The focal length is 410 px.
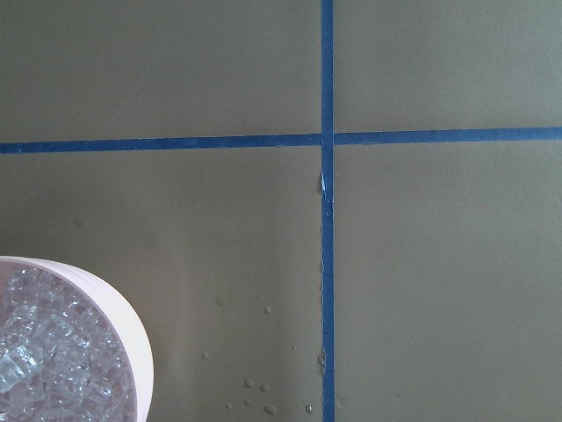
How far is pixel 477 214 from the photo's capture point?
1.123 ft

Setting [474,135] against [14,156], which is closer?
[474,135]

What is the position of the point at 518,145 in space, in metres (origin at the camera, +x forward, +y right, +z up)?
(0.337, 0.197, 0.053)

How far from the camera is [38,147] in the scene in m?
0.38

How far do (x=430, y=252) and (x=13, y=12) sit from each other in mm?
444

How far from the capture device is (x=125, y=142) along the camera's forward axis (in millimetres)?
374

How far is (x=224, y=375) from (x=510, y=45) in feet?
1.24

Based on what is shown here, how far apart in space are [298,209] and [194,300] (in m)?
0.13

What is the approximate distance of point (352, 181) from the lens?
13.88 inches

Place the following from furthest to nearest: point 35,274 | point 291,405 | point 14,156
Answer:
point 14,156 → point 291,405 → point 35,274

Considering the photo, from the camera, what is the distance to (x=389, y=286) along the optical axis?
35.1cm

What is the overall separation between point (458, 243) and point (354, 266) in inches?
3.54

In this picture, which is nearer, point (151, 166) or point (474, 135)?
point (474, 135)

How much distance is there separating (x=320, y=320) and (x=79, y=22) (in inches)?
13.81

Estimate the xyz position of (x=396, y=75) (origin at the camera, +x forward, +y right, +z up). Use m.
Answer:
(0.346, 0.098, 0.115)

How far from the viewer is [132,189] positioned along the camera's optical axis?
1.228 feet

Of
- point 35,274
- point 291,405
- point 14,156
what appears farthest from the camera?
point 14,156

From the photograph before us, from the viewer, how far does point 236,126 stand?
1.188ft

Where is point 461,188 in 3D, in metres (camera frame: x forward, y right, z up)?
(0.343, 0.152, 0.018)

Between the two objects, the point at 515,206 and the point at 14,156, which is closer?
the point at 515,206

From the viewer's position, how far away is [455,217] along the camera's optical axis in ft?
1.13

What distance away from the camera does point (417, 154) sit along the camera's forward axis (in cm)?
34.6

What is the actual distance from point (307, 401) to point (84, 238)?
253 mm
